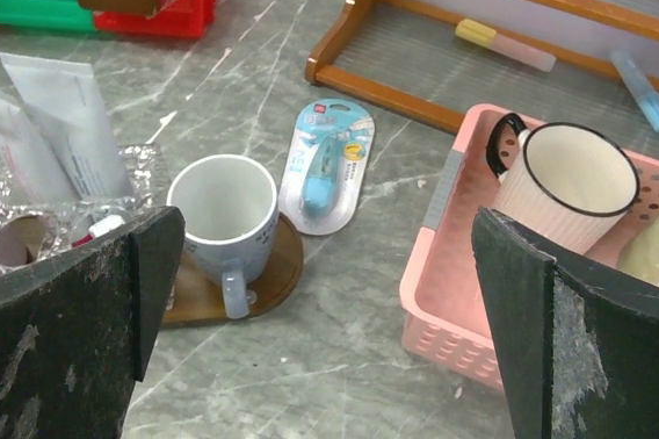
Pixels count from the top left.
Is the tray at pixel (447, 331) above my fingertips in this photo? Nope.
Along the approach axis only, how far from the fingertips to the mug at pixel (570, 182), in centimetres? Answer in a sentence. The axial distance from the jaws to the mug at pixel (570, 182) is 16.6 cm.
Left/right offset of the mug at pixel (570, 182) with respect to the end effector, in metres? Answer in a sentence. Measured left/right from the fingertips, the mug at pixel (570, 182) sits 0.188 m right.
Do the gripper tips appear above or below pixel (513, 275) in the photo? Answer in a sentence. In the photo, the gripper tips are above pixel (513, 275).
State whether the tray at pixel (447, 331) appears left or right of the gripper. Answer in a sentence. The tray at pixel (447, 331) is positioned to the gripper's right.
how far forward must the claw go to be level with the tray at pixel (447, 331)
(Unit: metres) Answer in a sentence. To be level with the tray at pixel (447, 331), the gripper must still advance 0.037 m.
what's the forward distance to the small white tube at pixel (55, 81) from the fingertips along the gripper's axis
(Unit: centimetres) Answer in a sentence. The along-axis distance from the fingertips to the small white tube at pixel (55, 81) works out to 12.1 cm.
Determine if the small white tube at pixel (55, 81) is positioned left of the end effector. Yep.
